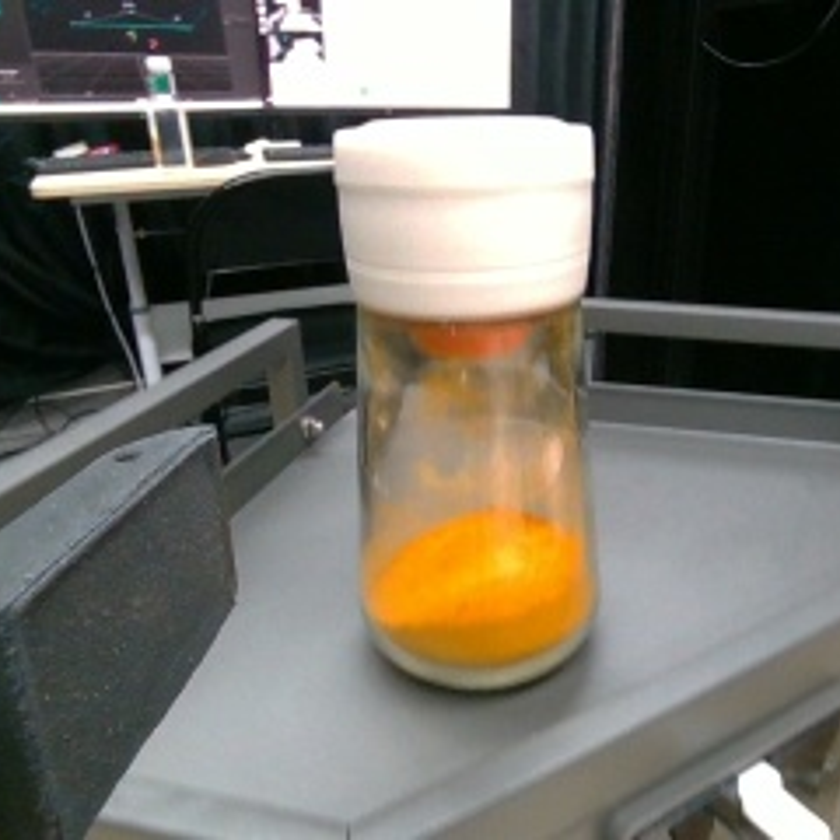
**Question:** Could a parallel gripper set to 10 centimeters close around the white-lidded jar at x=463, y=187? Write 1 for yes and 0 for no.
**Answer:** 1

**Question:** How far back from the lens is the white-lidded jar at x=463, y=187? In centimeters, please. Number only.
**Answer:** 13.9

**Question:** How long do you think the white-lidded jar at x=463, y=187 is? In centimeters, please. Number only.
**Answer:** 12.8

